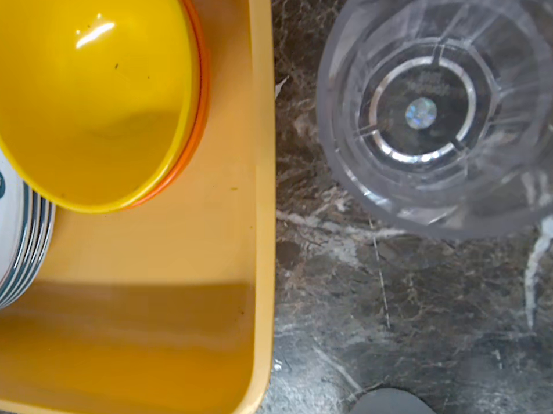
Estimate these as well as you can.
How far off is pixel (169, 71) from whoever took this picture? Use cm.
The depth is 20.9 cm.
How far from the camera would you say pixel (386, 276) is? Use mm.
Pixel (386, 276) sits about 227 mm away.
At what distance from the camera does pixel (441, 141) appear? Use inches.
The depth is 8.4 in.
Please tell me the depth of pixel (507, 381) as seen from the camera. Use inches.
Around 8.8 in.
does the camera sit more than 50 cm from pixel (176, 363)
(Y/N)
N.
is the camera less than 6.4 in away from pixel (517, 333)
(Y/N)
N.
